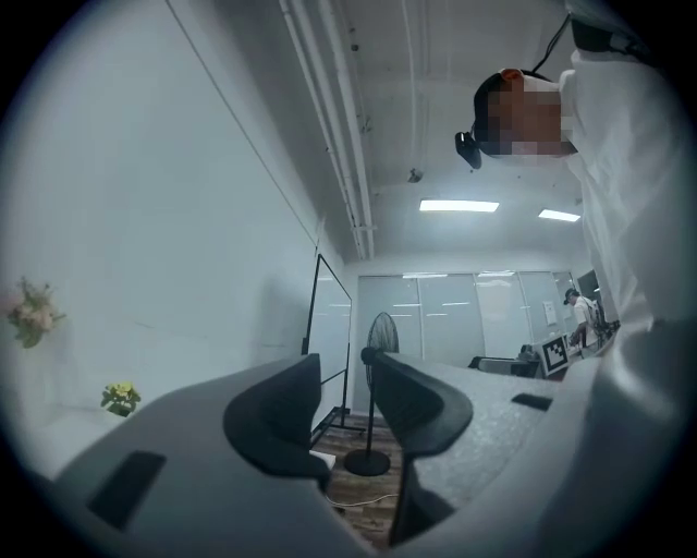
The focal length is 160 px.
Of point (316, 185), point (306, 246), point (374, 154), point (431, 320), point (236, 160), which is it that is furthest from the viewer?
point (431, 320)

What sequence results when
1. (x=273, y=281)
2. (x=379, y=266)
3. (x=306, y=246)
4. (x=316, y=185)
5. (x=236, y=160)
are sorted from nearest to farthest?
(x=236, y=160)
(x=273, y=281)
(x=306, y=246)
(x=316, y=185)
(x=379, y=266)

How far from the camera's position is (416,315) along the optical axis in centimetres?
263.7

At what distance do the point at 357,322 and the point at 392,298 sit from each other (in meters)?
0.748

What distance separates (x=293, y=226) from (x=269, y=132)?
2.567 ft

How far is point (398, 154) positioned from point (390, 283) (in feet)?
7.219

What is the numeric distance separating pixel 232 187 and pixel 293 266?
0.776 meters

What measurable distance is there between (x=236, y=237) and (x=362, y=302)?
2.424 metres

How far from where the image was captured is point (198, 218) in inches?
21.39

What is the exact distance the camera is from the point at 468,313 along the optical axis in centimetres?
244.1

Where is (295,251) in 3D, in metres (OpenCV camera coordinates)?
(-0.448, -0.221, 1.402)

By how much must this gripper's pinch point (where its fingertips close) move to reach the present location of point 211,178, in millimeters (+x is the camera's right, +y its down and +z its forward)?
(-641, -515, 465)

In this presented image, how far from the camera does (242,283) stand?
32.15 inches

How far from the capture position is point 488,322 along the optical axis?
229.4 cm

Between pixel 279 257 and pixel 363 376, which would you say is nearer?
pixel 279 257

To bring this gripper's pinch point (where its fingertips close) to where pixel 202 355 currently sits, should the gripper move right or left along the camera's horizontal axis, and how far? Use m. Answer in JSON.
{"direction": "left", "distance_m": 0.635}

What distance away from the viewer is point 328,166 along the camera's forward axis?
2.143 m

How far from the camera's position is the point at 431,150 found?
203.7 centimetres

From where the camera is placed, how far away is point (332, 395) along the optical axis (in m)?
2.178

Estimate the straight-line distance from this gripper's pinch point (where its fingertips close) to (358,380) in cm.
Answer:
280.5

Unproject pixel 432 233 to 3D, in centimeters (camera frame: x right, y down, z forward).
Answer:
(182.7, -90.1, 319.3)

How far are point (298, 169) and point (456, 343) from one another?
3.263 m

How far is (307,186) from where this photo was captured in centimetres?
163.5

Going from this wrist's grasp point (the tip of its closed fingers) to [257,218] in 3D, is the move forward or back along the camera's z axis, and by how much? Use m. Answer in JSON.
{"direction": "forward", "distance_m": 0.814}

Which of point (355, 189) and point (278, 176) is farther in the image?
point (355, 189)

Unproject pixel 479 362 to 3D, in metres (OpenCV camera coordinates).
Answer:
(0.268, 0.174, 0.256)

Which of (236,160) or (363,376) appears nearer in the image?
(236,160)
